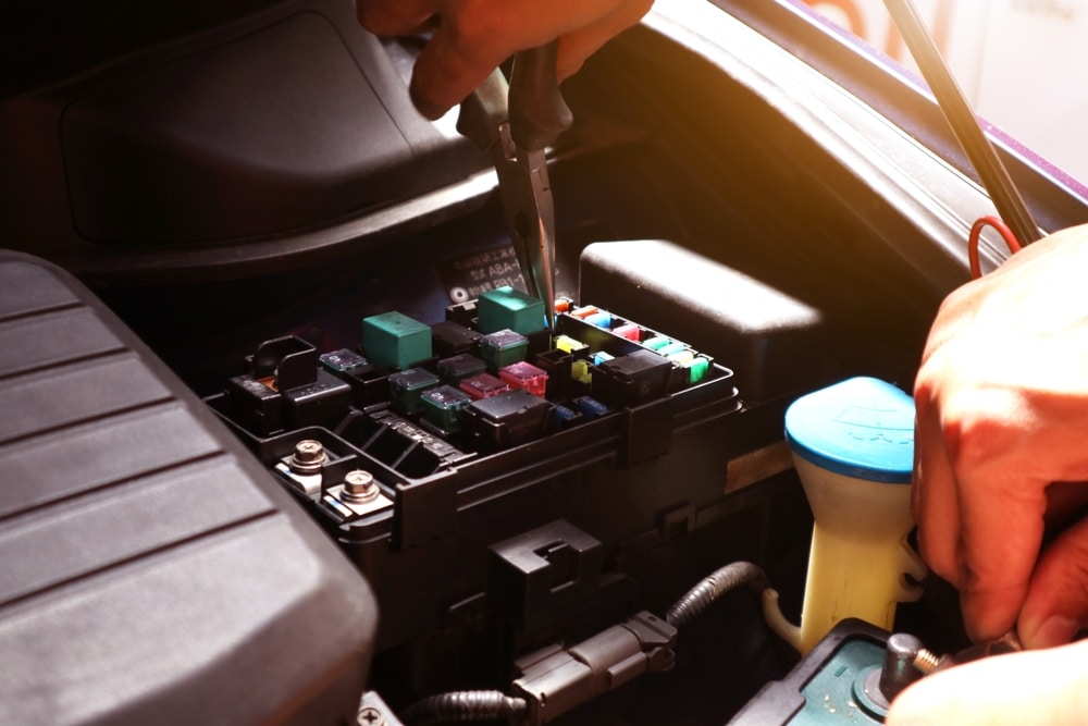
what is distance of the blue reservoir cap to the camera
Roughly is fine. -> around 63 centimeters
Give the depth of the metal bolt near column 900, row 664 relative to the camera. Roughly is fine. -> around 57 centimeters
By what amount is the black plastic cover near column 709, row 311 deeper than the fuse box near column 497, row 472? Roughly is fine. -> around 11 centimeters
